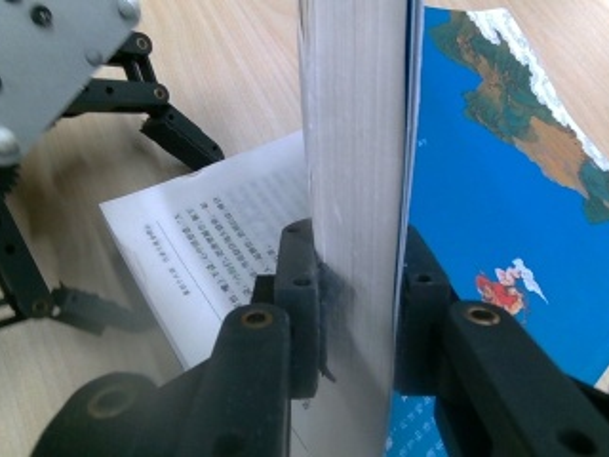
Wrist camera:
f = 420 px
Verify: the surface at column 0, row 77 has smaller depth from the camera than the surface at column 210, row 200. Return a boolean.
true
How distant is the surface at column 0, row 77 from the surface at column 88, row 221 (inches)? Round it. Say it as you would aloud.
four inches
For the surface at column 88, row 221 and the surface at column 191, row 345, which is farther from the camera?
the surface at column 88, row 221
Tell me if the surface at column 311, row 296 is nearer to the camera than 2 inches. Return a boolean.
false
